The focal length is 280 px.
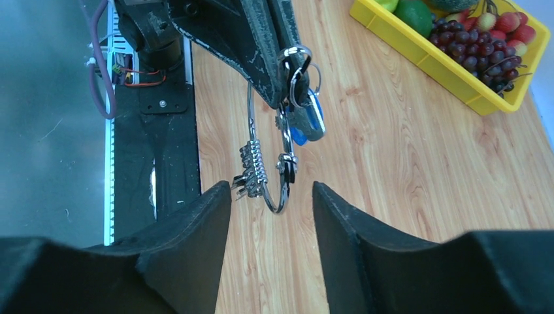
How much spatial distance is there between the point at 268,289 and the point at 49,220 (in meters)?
0.312

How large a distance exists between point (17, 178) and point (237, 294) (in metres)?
0.338

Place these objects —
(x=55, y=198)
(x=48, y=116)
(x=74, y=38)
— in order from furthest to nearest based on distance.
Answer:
(x=74, y=38)
(x=48, y=116)
(x=55, y=198)

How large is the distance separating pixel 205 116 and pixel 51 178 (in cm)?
22.9

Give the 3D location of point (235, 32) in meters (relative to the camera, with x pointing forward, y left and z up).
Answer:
(0.120, 0.017, 0.053)

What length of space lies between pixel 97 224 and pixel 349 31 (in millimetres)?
549

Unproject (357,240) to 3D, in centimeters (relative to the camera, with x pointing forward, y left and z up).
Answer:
(7.3, -2.2, -2.2)

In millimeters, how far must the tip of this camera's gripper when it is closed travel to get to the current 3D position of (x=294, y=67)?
68

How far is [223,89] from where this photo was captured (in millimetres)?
471

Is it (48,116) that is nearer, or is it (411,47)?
(48,116)

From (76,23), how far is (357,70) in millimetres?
489

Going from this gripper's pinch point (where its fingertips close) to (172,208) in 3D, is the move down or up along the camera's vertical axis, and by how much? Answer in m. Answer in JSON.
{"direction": "down", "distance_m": 0.058}

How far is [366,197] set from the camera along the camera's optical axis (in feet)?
1.533

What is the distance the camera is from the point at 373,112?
51.5cm

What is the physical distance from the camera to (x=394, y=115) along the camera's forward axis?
0.522 m

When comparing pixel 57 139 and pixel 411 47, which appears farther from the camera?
pixel 411 47

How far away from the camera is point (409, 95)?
54.2 centimetres

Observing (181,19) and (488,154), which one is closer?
(181,19)

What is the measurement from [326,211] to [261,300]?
1.121 ft

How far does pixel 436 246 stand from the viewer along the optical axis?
0.133 feet

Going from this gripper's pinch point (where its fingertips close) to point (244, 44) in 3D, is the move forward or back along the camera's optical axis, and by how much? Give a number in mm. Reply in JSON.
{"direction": "back", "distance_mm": 32}

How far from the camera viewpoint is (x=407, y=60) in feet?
1.851

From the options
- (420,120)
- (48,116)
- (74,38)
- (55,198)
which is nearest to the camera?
(55,198)

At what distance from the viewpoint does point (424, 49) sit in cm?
50.9

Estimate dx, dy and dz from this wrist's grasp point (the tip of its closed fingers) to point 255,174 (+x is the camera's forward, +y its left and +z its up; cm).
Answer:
(2.2, 0.5, 0.6)

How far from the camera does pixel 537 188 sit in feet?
1.773

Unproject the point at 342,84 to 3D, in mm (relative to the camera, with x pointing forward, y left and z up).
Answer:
(519, -126, 131)
